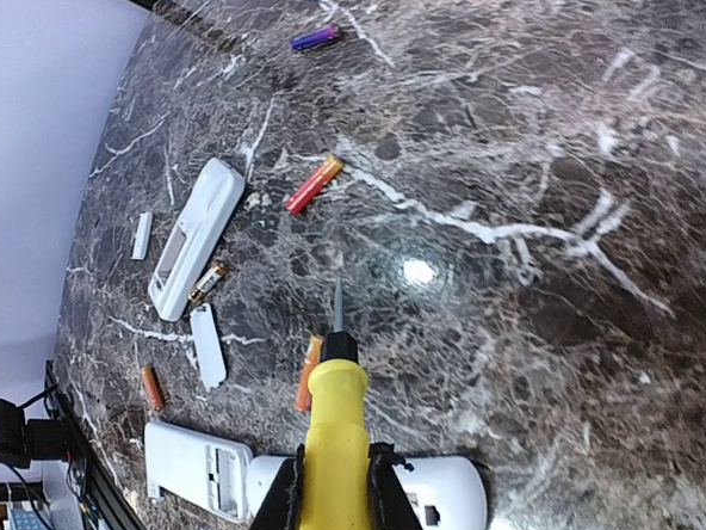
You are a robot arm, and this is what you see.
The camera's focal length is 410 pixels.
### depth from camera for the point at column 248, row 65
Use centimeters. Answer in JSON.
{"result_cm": 32.3}

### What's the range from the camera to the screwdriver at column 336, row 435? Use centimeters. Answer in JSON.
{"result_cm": 9.9}

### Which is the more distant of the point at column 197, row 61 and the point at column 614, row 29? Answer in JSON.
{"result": "point at column 197, row 61"}

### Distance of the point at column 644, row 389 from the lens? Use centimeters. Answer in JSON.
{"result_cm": 12.5}

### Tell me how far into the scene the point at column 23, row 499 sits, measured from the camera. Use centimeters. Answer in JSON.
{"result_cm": 53.4}

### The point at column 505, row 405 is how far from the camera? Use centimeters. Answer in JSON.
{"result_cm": 15.8}

